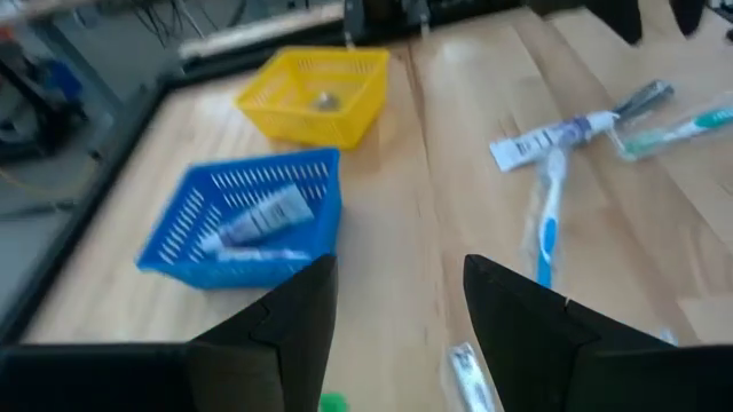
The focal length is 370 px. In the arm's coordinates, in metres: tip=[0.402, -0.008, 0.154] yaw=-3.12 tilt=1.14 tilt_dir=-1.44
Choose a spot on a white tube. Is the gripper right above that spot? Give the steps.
White tube: at (258, 218)
Spot straight below the gripper: below the picture
Offset right in the picture ≈ -0.141 m
Offset up in the picture ≈ 0.163 m
Picture right, in the arm's axes = (cos(yaw), sin(yaw)) = (cos(-3.12), sin(-3.12)) = (-1.000, -0.022)
Picture up, in the arm's axes = (-sin(yaw), cos(yaw)) = (0.022, -1.000)
Move = offset right × picture right + offset up × picture up = -0.141 × (-1.000, -0.022) + 0.163 × (0.022, -1.000) = (0.145, -0.160) m
Goal = tip + move = (0.402, -0.008) + (0.145, -0.160) = (0.547, -0.168) m
Length of the move = √(0.145² + (-0.160)²) = 0.216 m
Lined up (within 0.02 m)? 0.216 ≥ 0.02, so no
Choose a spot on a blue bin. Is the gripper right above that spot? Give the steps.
Blue bin: at (183, 234)
Spot straight below the gripper: below the picture
Offset right in the picture ≈ -0.206 m
Offset up in the picture ≈ 0.151 m
Picture right, in the arm's axes = (cos(yaw), sin(yaw)) = (cos(-3.12), sin(-3.12)) = (-1.000, -0.022)
Picture up, in the arm's axes = (-sin(yaw), cos(yaw)) = (0.022, -1.000)
Move = offset right × picture right + offset up × picture up = -0.206 × (-1.000, -0.022) + 0.151 × (0.022, -1.000) = (0.209, -0.146) m
Goal = tip + move = (0.402, -0.008) + (0.209, -0.146) = (0.611, -0.154) m
Length of the move = √(0.209² + (-0.146)²) = 0.255 m
Lined up (within 0.02 m)? 0.255 ≥ 0.02, so no
